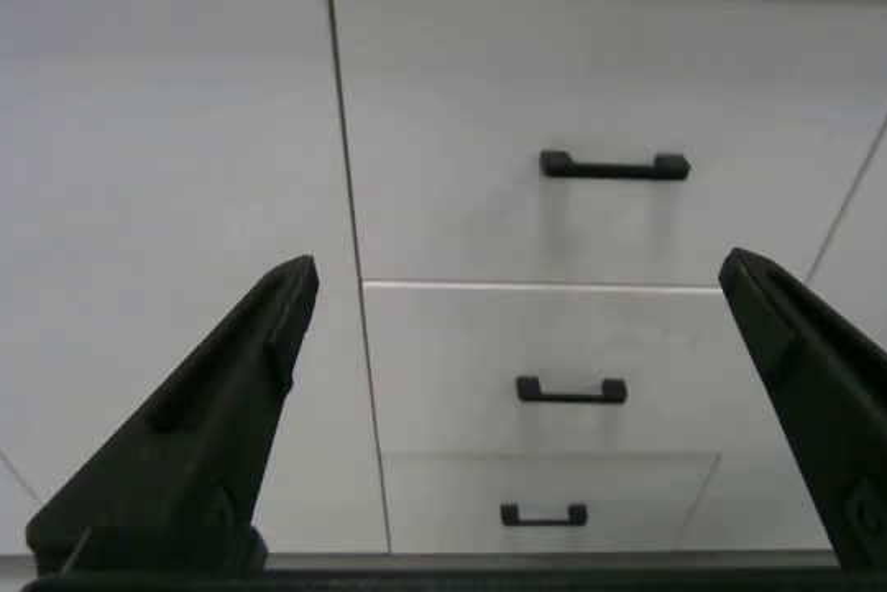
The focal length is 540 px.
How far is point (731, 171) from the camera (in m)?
0.390
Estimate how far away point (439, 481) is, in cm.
58.6
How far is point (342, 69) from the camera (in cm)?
33.3
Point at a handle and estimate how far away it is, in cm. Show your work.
Pixel: (670, 170)
Endpoints: (539, 163), (688, 167)
Span in pixels = sqrt((688 - 539)**2 + (167 - 163)**2) = 149 px
Actual span ~ 10.3 cm
Distance from the camera = focal length * actual span / span in pixels = 540 * 10.3 / 149 = 37.3 cm
